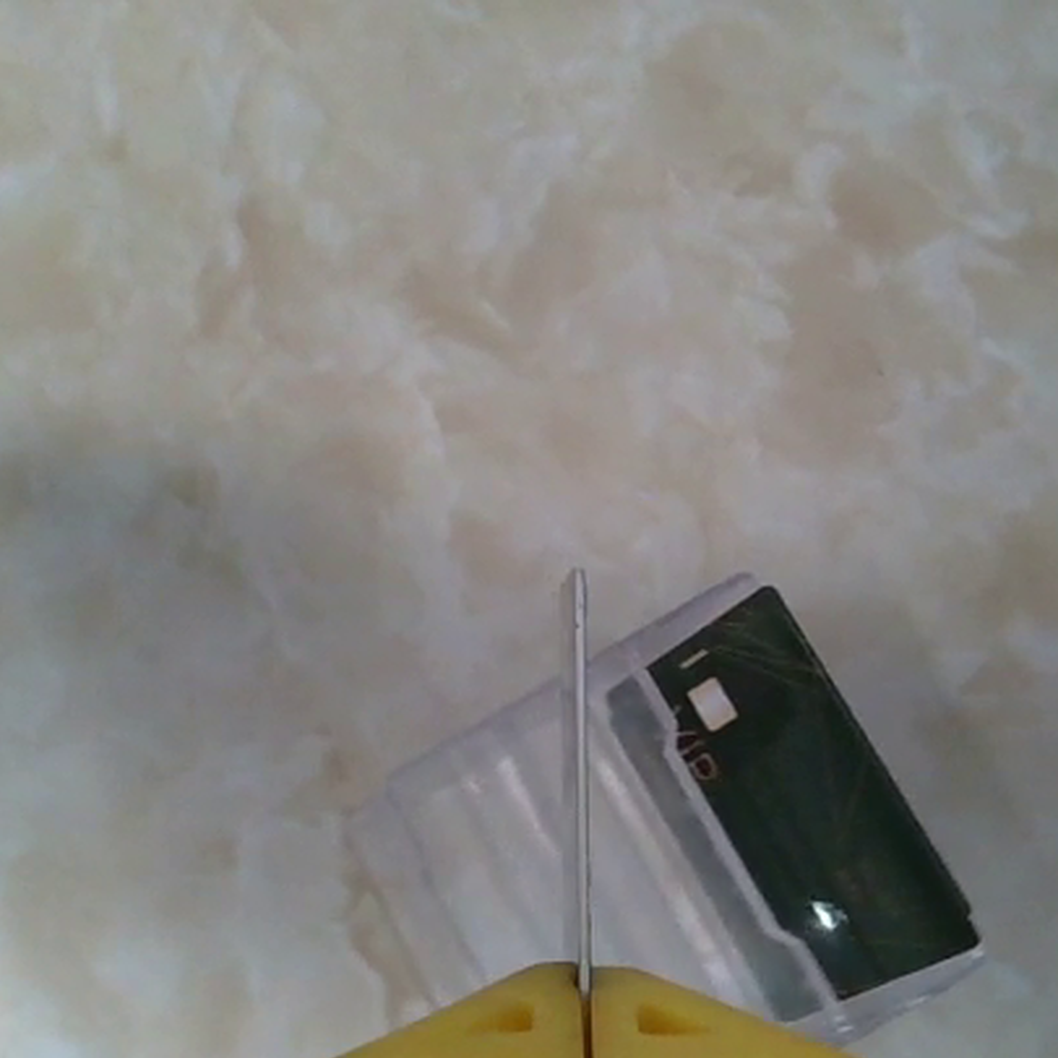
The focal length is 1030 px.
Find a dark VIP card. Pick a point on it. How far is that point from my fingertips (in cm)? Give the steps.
Where the fingertips would meet: at (583, 1023), depth ~ 9.3 cm
Dark VIP card: at (827, 835), depth ~ 23.1 cm
Forward = object depth - fingertip depth = 23.1 - 9.3 = 13.8 cm
Right of the fingertips ~ 5.6 cm
Down from the fingertips ~ 0.9 cm
Total distance = sqrt(forward**2 + right**2 + down**2) = sqrt(13.8**2 + 5.6**2 + 0.9**2) = 14.9 cm
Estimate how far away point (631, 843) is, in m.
0.28
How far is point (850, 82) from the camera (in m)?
0.35
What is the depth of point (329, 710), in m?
0.29
